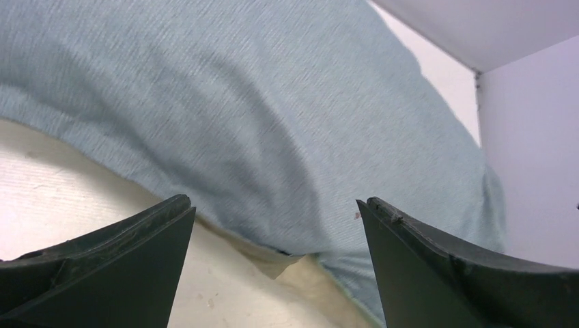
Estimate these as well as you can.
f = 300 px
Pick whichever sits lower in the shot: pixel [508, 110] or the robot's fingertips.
the robot's fingertips

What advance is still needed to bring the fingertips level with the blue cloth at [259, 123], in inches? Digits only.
3.4

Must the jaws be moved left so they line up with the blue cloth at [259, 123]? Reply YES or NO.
YES

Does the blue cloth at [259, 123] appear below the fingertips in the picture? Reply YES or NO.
NO

